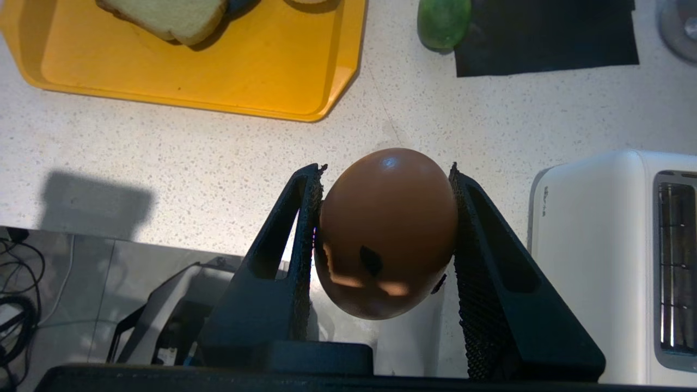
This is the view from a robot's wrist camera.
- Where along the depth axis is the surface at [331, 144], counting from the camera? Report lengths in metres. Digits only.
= 0.423
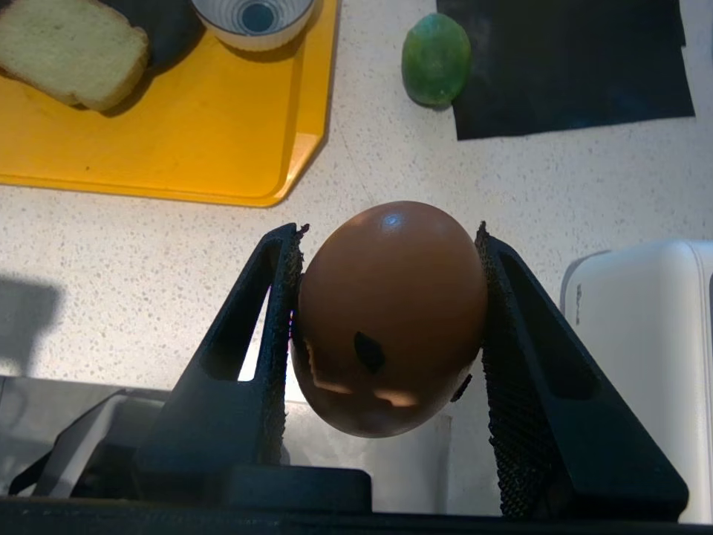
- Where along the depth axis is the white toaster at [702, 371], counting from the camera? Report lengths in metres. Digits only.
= 0.267
